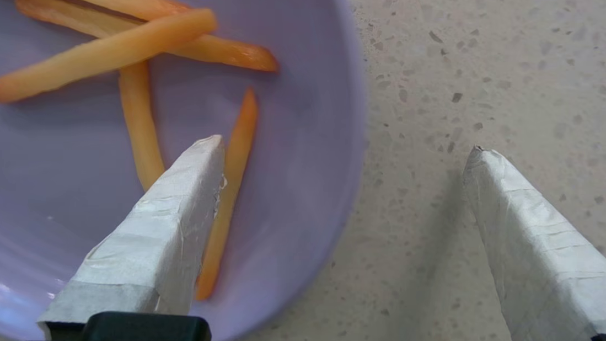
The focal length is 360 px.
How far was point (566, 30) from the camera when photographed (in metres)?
0.111

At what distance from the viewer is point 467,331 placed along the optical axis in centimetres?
15.8

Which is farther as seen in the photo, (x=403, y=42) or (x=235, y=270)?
(x=235, y=270)

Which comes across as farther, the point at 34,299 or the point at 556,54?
the point at 34,299

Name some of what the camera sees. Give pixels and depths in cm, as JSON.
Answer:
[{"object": "bare speckled desk", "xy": [509, 57], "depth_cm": 11.5}]

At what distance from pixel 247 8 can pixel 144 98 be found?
0.049 metres

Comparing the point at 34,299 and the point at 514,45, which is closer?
the point at 514,45

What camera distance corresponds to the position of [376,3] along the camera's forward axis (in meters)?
0.111

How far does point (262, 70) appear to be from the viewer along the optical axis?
124mm

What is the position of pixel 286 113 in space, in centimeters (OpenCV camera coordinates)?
(-0.6, -2.0, 12.9)

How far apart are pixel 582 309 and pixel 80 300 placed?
0.096m

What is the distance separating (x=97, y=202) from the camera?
0.149m

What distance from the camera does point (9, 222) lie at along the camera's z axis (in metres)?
0.150

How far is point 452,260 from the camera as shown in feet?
0.475

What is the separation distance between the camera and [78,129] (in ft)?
0.454

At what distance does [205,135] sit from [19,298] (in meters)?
0.106

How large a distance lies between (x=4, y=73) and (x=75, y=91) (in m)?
0.027

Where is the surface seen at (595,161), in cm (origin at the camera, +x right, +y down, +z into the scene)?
(10.6, -0.3, 12.5)
